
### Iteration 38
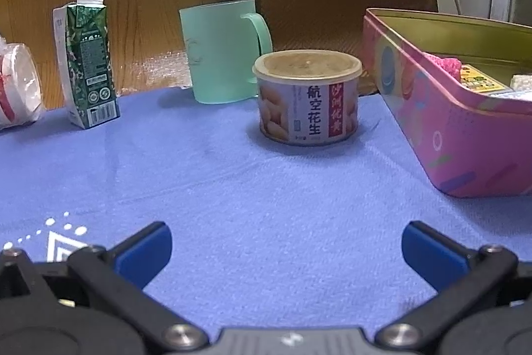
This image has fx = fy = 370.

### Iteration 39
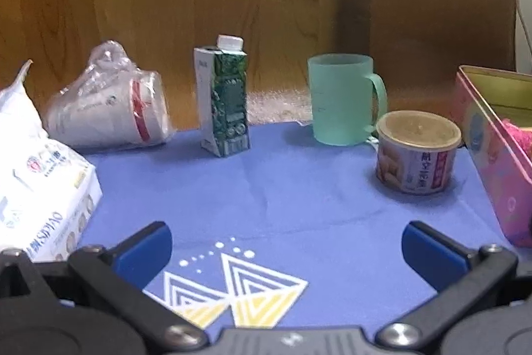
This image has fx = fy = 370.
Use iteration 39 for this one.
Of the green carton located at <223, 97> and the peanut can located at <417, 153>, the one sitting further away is the green carton.
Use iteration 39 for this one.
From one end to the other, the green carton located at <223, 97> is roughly 5.4 inches.
